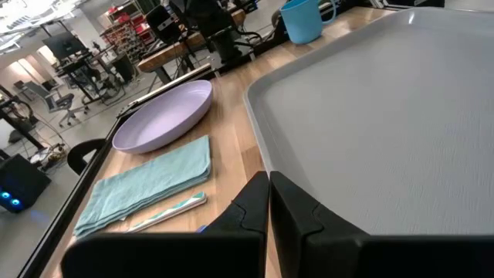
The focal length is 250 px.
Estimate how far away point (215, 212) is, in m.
0.30
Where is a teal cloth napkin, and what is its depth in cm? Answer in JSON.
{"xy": [126, 192], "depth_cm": 41.1}
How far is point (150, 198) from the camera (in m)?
0.37
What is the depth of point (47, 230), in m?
0.40
